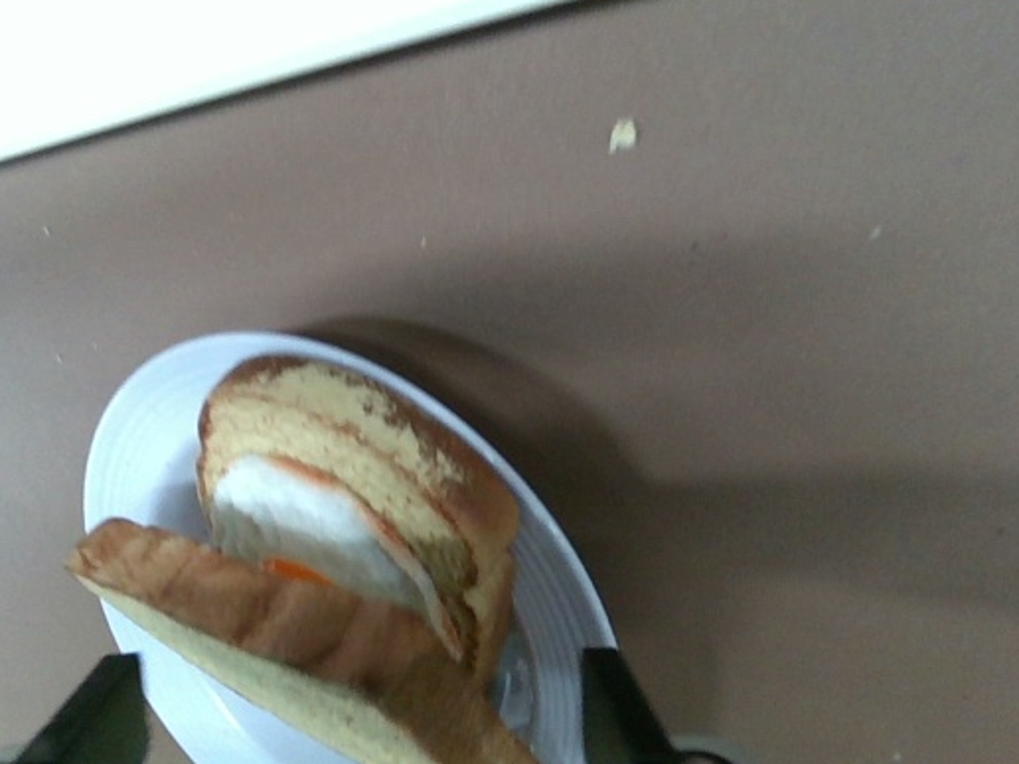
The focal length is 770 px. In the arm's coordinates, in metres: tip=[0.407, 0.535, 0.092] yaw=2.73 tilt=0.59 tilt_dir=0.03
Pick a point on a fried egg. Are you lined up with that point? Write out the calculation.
Fried egg: at (324, 524)
Spot straight below the gripper: (379, 648)
Gap right in the image: about -0.038 m
Gap up in the image: about 0.004 m
Image right, in the arm's axes = (cos(yaw), sin(yaw)) = (cos(2.73), sin(2.73)) = (-0.916, 0.400)
Image up, in the arm's axes = (-sin(yaw), cos(yaw)) = (-0.400, -0.916)
Move = gap right * image right + gap up * image up = -0.038 * (-0.916, 0.400) + 0.004 * (-0.400, -0.916) = (0.033, -0.019) m
New position = tip + move = (0.407, 0.535) + (0.033, -0.019) = (0.440, 0.516) m
Length of the move = sqrt(0.033^2 + (-0.019)^2) = 0.038 m
Lined up (within 0.02 m)? 0.038 >= 0.02, so no
